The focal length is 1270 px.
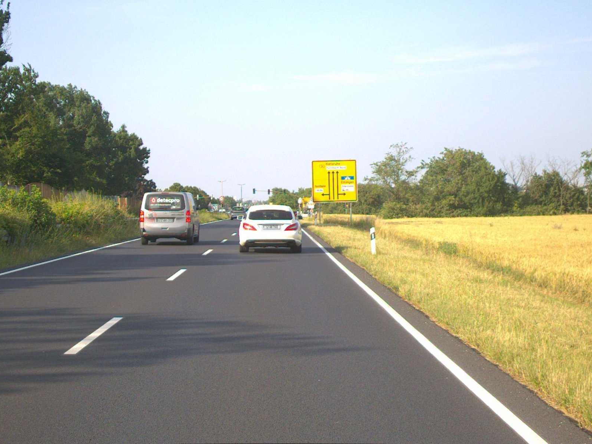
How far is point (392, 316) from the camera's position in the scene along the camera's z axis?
16.9m

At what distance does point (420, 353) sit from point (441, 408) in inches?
131

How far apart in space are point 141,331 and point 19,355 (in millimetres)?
2328

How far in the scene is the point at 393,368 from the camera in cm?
1173

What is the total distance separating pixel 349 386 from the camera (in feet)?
34.7

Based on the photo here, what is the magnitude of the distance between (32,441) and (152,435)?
789mm

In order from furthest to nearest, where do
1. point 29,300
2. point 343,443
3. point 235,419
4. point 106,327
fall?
1. point 29,300
2. point 106,327
3. point 235,419
4. point 343,443

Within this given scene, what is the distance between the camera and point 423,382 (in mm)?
10870

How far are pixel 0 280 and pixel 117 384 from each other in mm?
13847

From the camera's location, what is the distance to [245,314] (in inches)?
677

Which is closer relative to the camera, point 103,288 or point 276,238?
point 103,288

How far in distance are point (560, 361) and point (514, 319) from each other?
16.3ft

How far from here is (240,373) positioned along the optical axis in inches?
445

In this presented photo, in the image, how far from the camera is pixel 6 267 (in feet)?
93.1

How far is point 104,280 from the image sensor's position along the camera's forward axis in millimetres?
24300

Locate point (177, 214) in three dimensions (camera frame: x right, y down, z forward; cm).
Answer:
(-404, -24, 4298)

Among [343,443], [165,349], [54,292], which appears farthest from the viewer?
[54,292]

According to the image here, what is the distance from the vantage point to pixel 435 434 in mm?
8370

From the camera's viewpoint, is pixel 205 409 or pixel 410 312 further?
pixel 410 312

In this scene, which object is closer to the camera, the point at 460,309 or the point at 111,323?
the point at 111,323

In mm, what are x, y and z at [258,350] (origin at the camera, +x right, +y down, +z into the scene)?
(-379, 1307, 12935)

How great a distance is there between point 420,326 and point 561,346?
235cm

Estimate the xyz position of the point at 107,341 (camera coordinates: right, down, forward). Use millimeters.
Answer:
(-2017, 1270, 13551)
